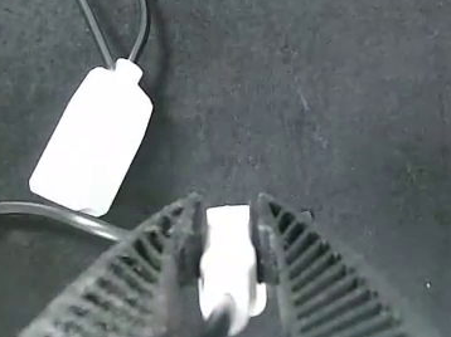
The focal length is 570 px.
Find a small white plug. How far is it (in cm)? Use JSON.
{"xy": [229, 270], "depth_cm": 11.7}
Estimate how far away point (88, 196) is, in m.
0.198
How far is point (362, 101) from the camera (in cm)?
22.2
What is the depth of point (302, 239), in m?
0.112
